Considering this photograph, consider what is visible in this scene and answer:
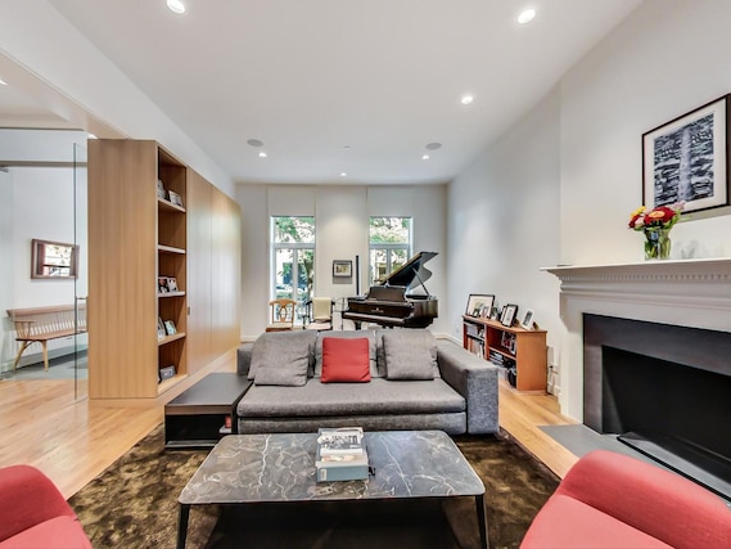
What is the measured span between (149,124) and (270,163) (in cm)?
222

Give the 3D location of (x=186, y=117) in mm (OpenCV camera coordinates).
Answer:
(-2275, -1982, 3814)

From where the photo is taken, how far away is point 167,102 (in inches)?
136

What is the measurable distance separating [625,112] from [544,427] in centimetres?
271

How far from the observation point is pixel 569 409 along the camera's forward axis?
3108 mm

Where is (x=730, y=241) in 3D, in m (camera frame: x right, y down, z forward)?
(2.13, -0.19, 1.96)

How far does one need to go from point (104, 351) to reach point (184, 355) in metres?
0.84

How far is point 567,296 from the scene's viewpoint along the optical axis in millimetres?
3172

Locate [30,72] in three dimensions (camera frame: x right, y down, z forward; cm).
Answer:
(-235, -141, 204)

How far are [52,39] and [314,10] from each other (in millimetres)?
1974

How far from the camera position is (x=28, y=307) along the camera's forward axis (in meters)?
4.21

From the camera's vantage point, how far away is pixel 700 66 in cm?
210

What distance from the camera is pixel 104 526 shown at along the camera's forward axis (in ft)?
5.15

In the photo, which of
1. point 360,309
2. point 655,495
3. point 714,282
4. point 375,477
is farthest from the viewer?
point 360,309

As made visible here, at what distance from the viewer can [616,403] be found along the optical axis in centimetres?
277

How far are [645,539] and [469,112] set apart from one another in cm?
398

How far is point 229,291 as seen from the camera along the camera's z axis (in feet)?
17.2

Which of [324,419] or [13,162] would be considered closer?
[324,419]

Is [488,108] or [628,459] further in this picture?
[488,108]

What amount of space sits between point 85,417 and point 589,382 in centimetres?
470

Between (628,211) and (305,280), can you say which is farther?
(305,280)

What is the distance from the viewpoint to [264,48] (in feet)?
8.72

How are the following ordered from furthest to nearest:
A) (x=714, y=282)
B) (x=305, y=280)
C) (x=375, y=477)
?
(x=305, y=280), (x=714, y=282), (x=375, y=477)
